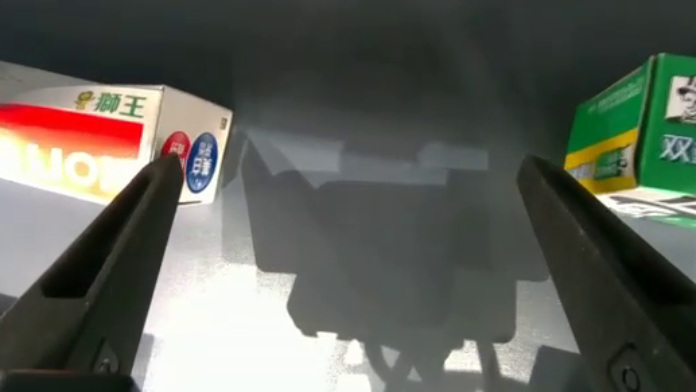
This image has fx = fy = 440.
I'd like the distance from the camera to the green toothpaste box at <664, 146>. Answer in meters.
0.111 meters
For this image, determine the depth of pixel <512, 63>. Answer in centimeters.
16.3 centimeters
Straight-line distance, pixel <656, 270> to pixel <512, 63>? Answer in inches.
3.9 inches
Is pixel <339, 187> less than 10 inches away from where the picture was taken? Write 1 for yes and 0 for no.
1
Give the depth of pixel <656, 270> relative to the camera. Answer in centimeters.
8.4 centimeters
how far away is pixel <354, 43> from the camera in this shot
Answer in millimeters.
168 millimeters
